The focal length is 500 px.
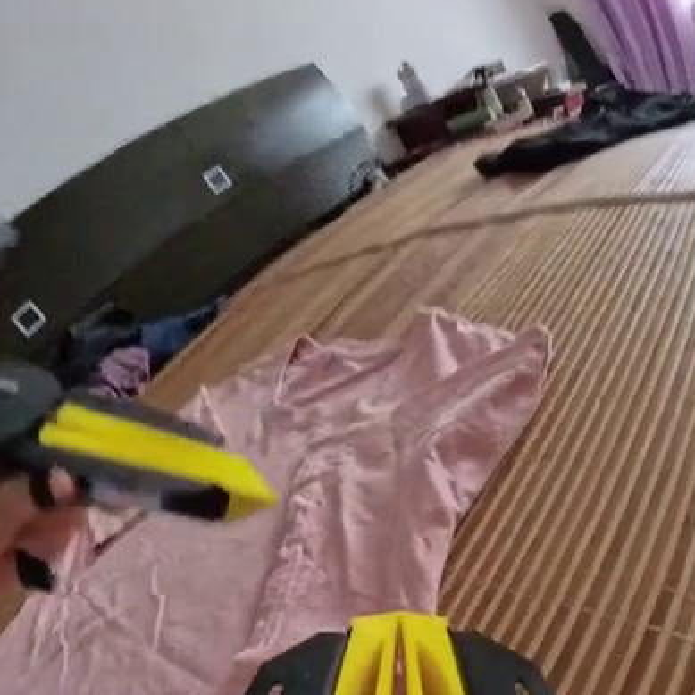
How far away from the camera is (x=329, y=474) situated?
17.06 inches

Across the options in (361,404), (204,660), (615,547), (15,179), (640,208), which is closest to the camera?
(615,547)

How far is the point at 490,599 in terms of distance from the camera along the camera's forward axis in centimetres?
25.1

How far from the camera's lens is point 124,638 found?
406mm

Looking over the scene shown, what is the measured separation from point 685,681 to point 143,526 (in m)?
0.600

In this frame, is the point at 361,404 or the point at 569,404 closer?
the point at 569,404

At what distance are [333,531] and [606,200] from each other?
61.3 centimetres

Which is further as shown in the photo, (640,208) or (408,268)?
(408,268)

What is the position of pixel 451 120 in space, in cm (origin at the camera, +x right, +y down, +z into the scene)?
(43.4, -106.8, 229.2)

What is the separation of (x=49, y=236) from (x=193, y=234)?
1.665 feet

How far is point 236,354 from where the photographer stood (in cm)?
95.9

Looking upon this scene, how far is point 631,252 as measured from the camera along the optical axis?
523 mm

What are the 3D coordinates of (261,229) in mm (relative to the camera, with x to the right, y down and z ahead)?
(-327, -468, 2012)

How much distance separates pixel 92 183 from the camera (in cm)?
171.7

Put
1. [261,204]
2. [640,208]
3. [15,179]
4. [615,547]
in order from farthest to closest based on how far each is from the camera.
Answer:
1. [261,204]
2. [15,179]
3. [640,208]
4. [615,547]

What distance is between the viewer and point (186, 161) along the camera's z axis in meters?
1.905

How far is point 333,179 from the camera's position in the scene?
87.65 inches

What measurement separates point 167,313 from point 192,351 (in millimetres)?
615

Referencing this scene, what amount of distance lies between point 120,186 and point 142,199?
9.2cm

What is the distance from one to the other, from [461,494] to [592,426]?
10.6cm

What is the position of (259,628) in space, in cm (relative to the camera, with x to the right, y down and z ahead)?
(-6.8, 19.7, 32.2)

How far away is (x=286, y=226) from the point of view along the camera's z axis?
207.0cm

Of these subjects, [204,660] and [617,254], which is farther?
[617,254]
